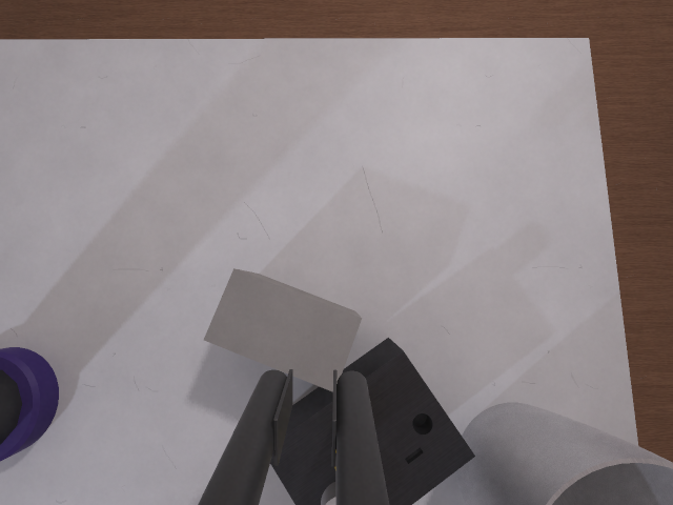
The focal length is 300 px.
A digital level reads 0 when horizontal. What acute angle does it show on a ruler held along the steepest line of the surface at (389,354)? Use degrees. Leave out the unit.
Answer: 89
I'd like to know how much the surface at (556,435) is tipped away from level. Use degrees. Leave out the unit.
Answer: 86
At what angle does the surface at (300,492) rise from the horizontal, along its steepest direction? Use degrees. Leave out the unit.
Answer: 0
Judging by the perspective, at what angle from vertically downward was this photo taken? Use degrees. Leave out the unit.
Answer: 7
